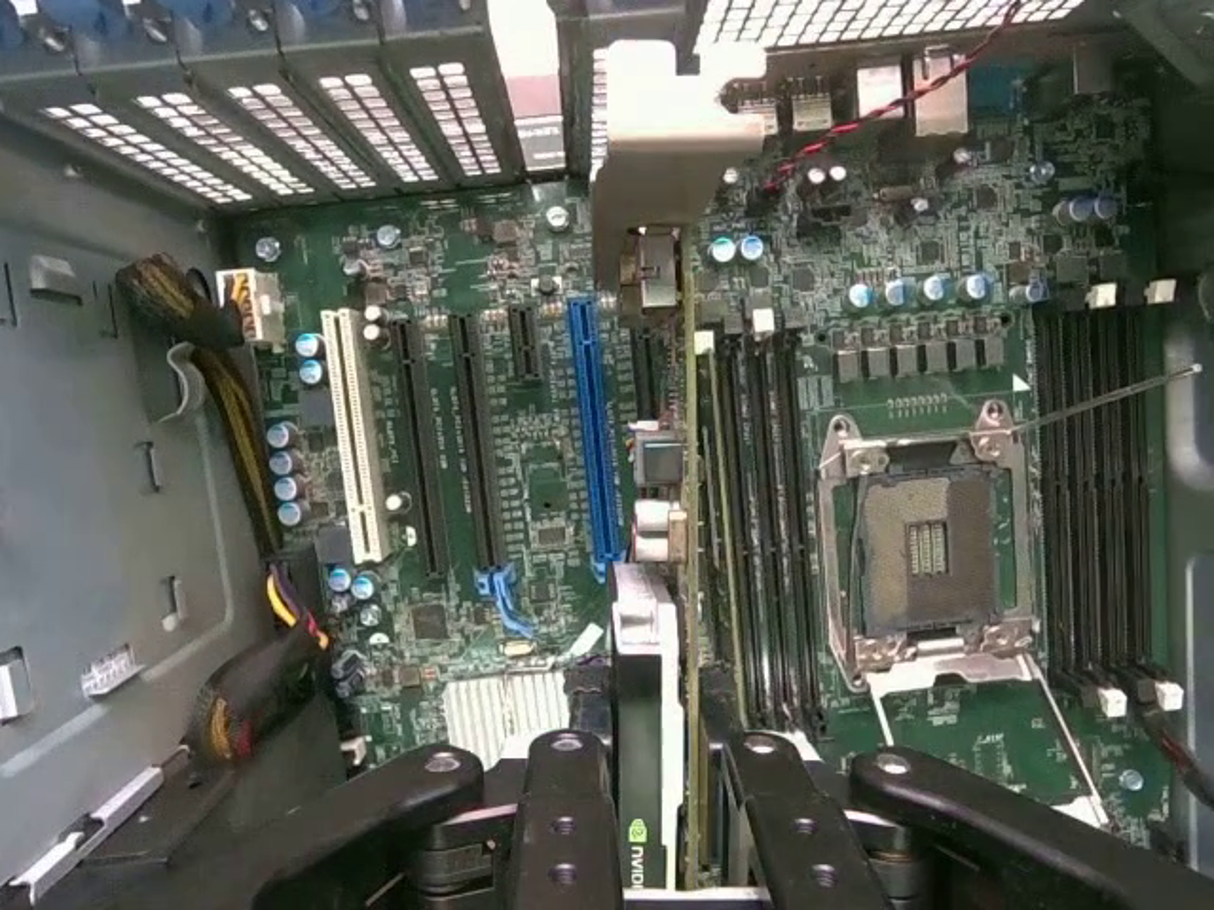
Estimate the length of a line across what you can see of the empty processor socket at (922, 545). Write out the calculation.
Real size ≈ 7.7 cm
Edge pixels: (823, 554), (1030, 536)
Size in the image = √((1030 - 823)² + (554 - 536)²) = 208 px
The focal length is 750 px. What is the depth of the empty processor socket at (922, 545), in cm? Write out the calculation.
Depth = focal length × real size / size in the image = 750 × 7.7 / 208 = 27.8 cm
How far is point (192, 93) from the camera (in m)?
0.16
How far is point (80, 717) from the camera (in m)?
0.17
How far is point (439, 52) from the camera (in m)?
0.15
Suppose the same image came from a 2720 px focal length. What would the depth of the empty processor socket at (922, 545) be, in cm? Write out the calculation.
Depth = focal length × real size / size in the image = 2720 × 7.7 / 208 = 100.7 cm
